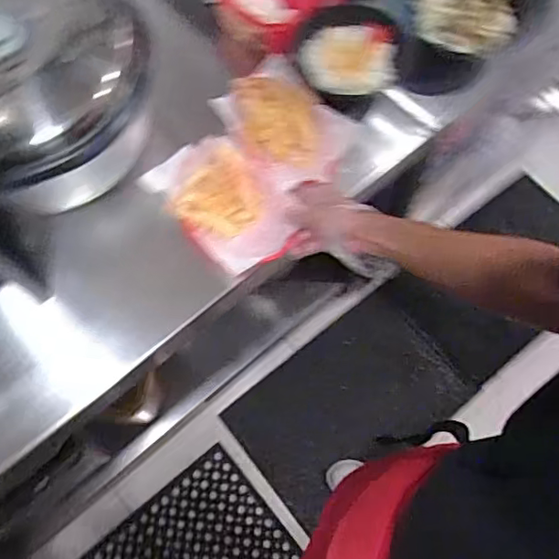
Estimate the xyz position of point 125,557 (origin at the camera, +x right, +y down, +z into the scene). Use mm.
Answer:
(-394, 711, 1440)

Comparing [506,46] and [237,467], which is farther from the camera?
[237,467]

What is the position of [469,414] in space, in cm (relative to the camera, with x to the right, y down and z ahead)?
(50.3, 35.8, 152.9)

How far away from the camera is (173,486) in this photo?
150.2 cm

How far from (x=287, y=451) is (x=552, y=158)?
1195 mm

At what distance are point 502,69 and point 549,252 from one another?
0.572m

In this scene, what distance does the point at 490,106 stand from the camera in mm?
1245

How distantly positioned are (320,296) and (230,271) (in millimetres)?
762

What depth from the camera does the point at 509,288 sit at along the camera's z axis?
1.983 ft

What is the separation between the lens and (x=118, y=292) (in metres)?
0.834

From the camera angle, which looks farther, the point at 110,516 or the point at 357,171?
the point at 110,516

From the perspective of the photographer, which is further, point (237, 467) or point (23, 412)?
point (237, 467)

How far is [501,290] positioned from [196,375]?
0.947 meters

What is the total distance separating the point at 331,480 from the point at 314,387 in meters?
0.250

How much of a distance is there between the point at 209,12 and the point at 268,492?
44.93 inches

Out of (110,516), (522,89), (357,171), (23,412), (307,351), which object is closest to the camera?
(357,171)

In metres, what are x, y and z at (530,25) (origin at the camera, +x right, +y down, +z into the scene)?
(0.416, -0.422, 0.955)

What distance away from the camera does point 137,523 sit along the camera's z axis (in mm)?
1467

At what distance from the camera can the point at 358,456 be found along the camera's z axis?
152.8 centimetres

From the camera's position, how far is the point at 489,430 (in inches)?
59.03

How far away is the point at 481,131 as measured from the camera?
135.3cm

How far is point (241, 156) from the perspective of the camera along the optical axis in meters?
0.853

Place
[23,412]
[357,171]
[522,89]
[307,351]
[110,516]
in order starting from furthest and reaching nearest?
[307,351], [110,516], [522,89], [23,412], [357,171]
